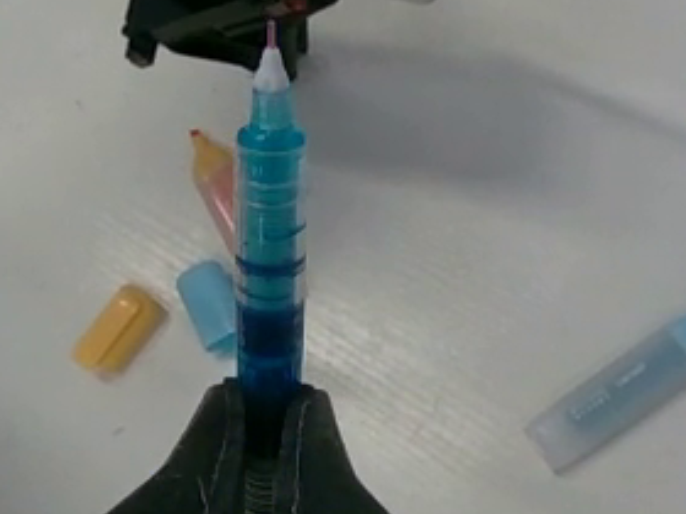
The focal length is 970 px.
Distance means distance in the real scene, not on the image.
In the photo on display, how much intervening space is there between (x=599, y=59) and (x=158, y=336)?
0.24m

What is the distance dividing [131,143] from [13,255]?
3.30 inches

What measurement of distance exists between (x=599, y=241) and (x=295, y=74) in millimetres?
168

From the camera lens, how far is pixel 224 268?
46.2 cm

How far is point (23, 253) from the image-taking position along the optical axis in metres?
0.49

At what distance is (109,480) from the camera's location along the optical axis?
44.1 centimetres

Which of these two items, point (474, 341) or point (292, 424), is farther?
point (474, 341)

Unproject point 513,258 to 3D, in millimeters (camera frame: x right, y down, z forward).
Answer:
(76, 1, 433)

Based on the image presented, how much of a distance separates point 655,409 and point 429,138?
160 mm

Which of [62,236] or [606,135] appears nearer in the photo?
[606,135]

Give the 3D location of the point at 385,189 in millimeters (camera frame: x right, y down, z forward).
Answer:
(20, -31, 457)

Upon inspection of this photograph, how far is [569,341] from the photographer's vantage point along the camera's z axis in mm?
417

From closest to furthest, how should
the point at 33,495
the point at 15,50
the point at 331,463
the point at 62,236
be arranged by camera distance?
the point at 331,463 → the point at 33,495 → the point at 62,236 → the point at 15,50

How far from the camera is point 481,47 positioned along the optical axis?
469 mm

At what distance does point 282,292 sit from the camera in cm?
13.4

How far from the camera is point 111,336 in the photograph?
17.65 inches

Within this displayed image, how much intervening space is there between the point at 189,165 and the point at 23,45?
5.18 inches

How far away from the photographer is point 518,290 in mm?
428

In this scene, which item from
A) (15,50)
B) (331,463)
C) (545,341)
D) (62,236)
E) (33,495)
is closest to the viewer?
(331,463)

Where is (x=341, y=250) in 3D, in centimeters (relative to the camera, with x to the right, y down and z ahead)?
(-0.1, -0.3, 45.2)

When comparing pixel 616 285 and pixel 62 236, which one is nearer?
pixel 616 285

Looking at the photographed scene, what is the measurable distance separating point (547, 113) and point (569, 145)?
19mm

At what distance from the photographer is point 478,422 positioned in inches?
16.30
